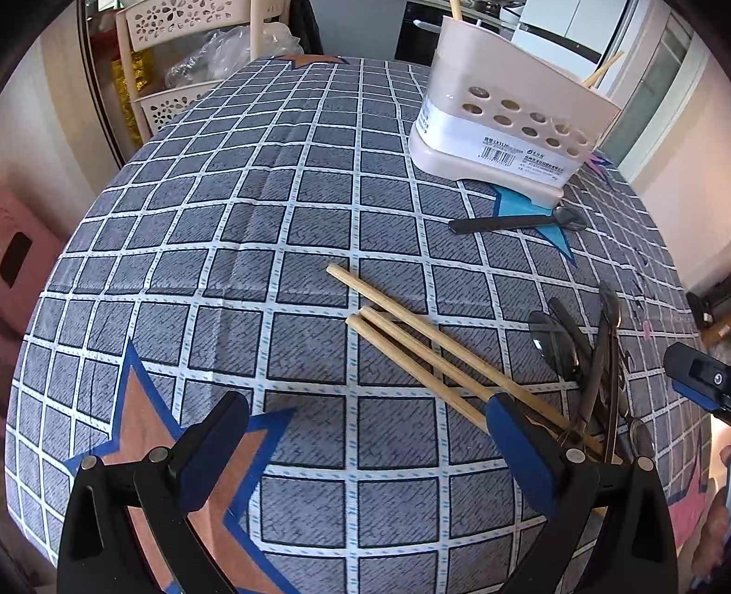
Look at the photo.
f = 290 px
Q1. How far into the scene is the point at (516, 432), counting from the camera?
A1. The point at (516, 432) sits about 0.078 m away.

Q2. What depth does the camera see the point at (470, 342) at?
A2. Somewhere near 0.146 m.

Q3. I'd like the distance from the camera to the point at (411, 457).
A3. It's roughly 0.113 m from the lens.

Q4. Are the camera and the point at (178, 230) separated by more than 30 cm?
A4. No

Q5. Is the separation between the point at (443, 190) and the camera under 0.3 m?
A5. Yes

